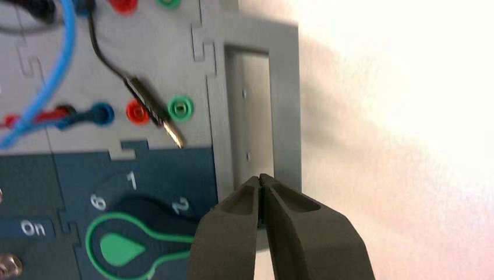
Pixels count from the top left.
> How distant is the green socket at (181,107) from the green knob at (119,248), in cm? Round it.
about 8 cm
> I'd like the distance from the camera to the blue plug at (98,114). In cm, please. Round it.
about 14 cm
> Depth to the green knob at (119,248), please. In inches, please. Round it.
about 5 in
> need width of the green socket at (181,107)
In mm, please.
about 14 mm
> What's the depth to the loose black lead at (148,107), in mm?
about 130 mm
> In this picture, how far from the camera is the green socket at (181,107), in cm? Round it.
about 14 cm
